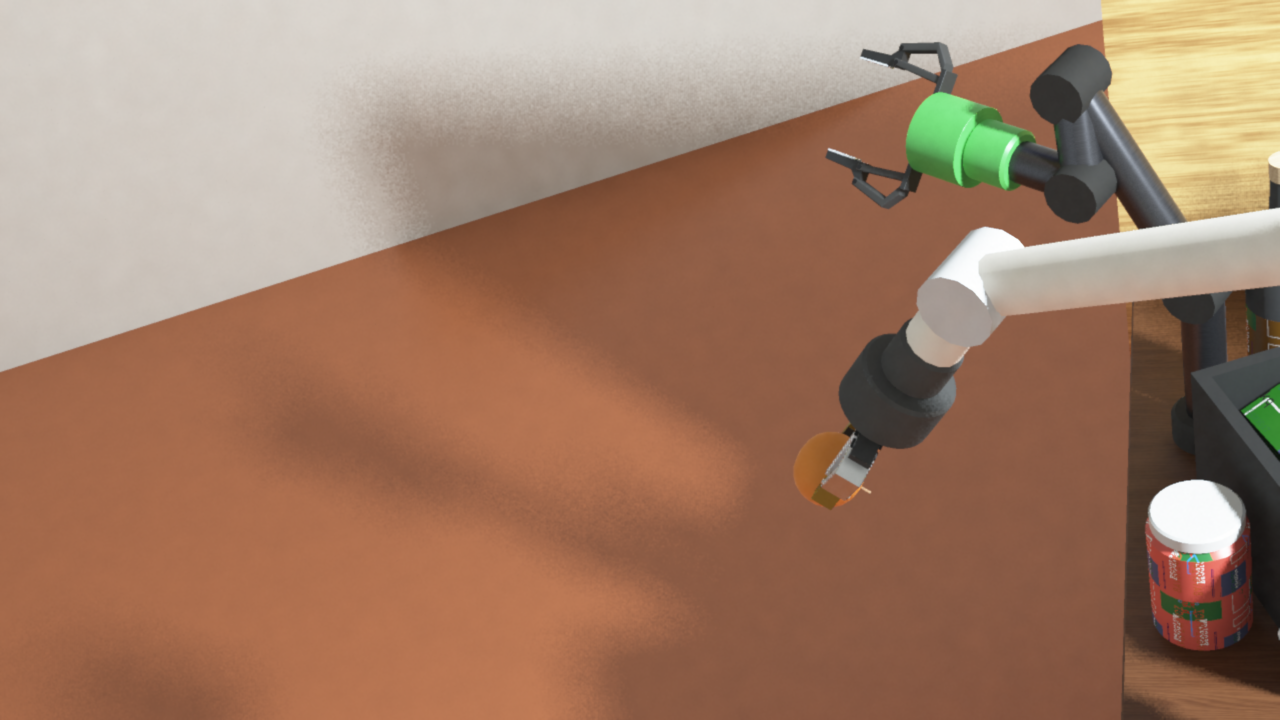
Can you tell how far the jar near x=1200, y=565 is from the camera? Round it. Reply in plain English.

About 1.4m from the camera.

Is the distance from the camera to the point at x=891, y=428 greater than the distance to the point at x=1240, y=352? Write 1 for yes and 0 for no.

0

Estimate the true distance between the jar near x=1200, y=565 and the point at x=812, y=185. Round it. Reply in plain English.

Straight line: 2.4m.

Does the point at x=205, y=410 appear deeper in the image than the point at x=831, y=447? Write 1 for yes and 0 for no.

1

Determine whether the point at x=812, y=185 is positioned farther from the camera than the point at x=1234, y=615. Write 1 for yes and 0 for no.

1

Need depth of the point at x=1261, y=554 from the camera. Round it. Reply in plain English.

The camera is 1.5m from the point at x=1261, y=554.

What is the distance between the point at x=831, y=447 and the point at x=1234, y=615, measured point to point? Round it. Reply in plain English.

Best guess: 0.4m.

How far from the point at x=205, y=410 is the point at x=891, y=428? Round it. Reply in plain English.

2.5m

